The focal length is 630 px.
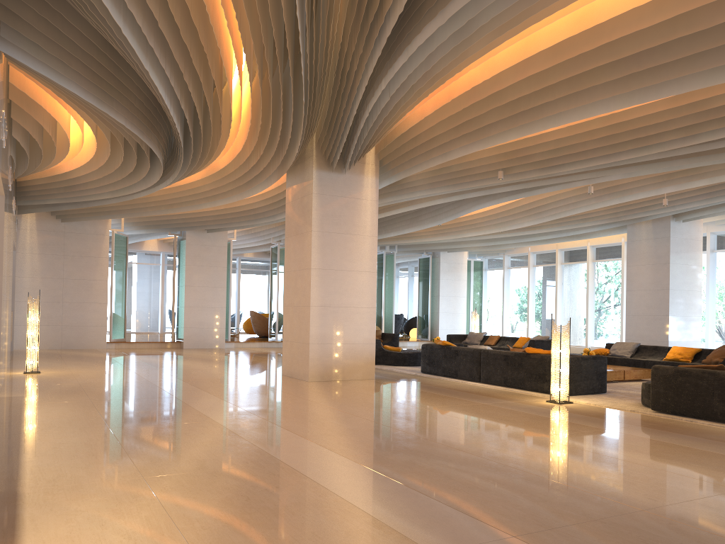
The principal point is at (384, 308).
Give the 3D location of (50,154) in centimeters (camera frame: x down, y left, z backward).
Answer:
(-287, 625, -1175)

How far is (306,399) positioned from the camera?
8282 mm

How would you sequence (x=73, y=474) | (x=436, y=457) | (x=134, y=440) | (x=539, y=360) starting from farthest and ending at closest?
(x=539, y=360)
(x=134, y=440)
(x=436, y=457)
(x=73, y=474)

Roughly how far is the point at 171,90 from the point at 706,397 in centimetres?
717

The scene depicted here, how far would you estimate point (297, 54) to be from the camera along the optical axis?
9390 mm

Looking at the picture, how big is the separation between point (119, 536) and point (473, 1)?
183 inches

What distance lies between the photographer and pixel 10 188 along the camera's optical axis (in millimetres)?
10397

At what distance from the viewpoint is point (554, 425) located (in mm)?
6645

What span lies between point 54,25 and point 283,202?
28.4 ft

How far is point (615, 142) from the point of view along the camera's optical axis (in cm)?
904

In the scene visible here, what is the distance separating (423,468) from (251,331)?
814 inches

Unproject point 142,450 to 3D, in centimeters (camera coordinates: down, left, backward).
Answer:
(115, 194, -505)

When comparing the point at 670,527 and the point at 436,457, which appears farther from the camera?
the point at 436,457

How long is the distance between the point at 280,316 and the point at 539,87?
50.3 feet

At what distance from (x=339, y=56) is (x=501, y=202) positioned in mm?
6478

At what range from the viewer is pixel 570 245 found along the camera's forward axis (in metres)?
21.0

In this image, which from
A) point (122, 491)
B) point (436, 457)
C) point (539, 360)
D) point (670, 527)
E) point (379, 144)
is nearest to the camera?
point (670, 527)

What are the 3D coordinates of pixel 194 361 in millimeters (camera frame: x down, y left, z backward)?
(1194, 4254, -14064)

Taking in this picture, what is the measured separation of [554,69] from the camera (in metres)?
7.00

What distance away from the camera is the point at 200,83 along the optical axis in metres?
8.37

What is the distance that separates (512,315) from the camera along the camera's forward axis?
2374 cm

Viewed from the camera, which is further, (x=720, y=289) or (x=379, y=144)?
(x=720, y=289)

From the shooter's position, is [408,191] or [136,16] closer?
[136,16]
